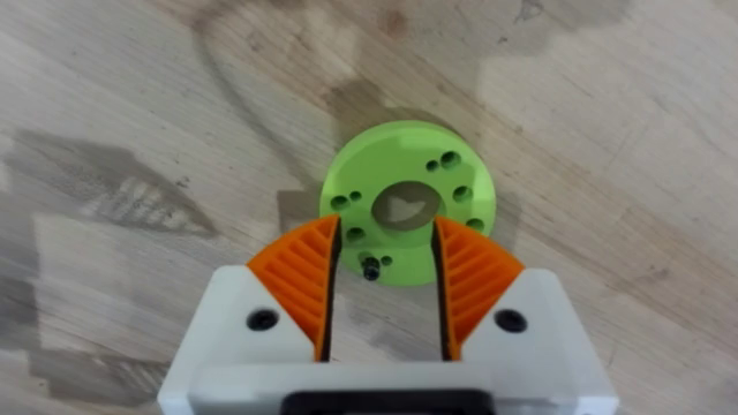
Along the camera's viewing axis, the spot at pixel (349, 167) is 20 cm out.
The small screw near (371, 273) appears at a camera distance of 21 cm.
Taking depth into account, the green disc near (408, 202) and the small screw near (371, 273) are 4 cm apart.
